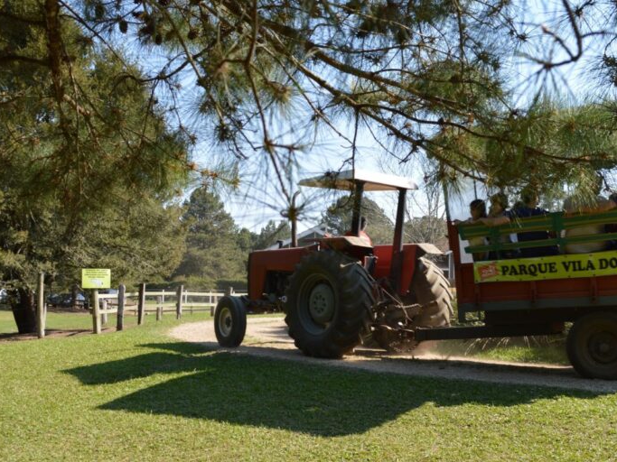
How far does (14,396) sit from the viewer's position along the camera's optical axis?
7012 millimetres

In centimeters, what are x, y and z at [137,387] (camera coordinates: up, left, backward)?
(-177, 193, -707)

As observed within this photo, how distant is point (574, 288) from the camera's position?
21.7ft

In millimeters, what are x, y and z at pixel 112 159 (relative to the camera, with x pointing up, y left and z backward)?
(577, 1575, -5019)

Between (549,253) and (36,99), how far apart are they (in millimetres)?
5233

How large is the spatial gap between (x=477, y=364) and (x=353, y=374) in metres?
2.05

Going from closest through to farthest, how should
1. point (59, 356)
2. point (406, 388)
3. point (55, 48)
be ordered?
1. point (55, 48)
2. point (406, 388)
3. point (59, 356)

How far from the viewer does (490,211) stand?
14.0 feet

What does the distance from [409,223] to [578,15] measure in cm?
1414

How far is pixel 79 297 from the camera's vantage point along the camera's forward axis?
39.6m

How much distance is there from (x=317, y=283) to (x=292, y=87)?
5428 mm

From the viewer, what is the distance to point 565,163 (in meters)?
3.56

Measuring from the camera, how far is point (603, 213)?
5.98 metres

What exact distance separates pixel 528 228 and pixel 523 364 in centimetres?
264

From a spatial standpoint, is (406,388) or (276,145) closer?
(276,145)

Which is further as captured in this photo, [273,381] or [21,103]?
[273,381]

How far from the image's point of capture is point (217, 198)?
4.15m

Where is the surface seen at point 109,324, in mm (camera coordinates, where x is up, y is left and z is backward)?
(-3086, 6555, -20610)

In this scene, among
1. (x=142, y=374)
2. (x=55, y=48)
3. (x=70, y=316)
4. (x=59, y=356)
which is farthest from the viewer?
(x=70, y=316)

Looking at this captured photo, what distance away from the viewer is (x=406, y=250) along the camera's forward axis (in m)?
8.95

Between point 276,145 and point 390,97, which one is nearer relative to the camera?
point 276,145

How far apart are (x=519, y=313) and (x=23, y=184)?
5.33 metres

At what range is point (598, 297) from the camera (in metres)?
6.44
